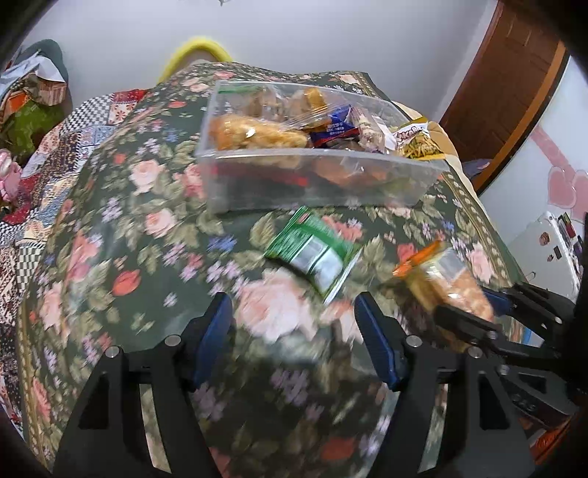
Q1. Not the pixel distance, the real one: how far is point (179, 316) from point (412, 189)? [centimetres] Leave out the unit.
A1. 25.9

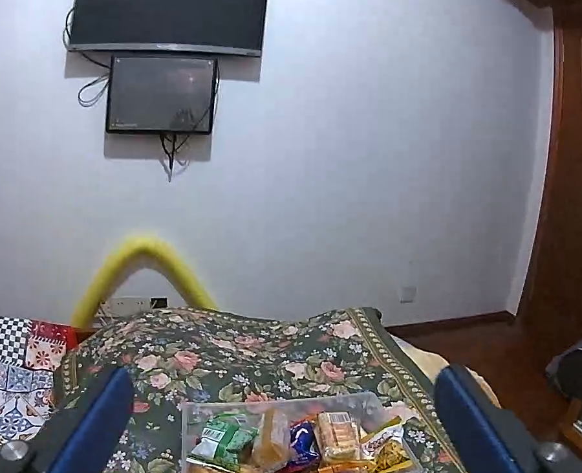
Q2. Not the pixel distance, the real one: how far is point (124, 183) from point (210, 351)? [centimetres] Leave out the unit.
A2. 97.2

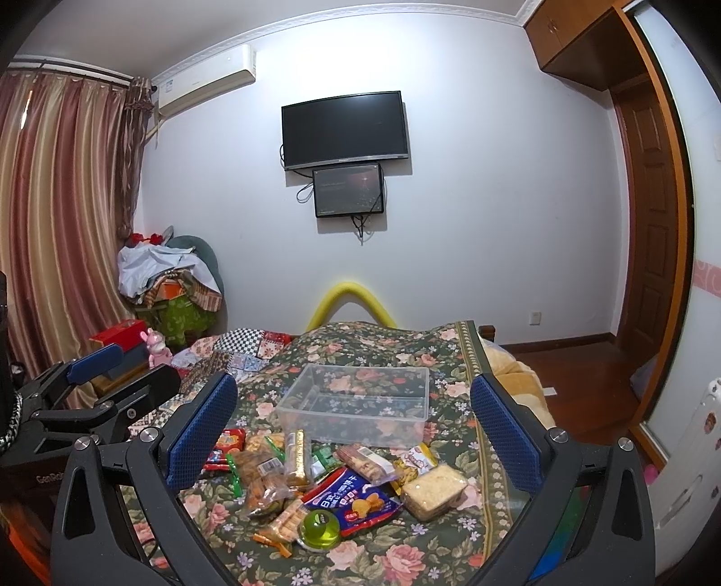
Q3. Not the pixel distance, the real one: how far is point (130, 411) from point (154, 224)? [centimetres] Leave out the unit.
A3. 234.4

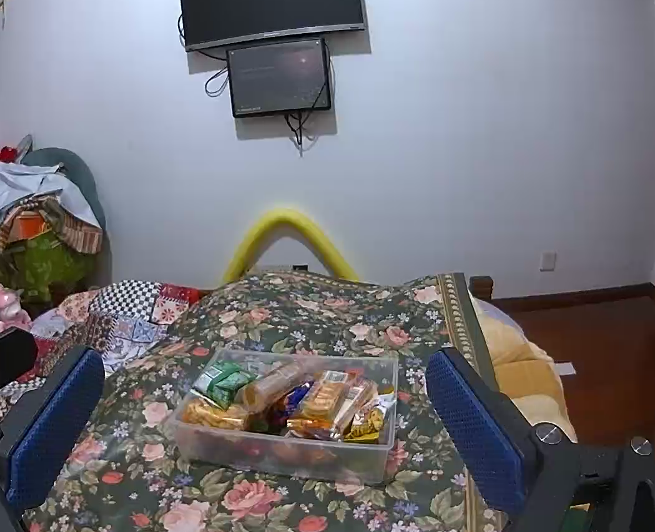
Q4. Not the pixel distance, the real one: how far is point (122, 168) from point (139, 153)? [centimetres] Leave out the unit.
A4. 12.1

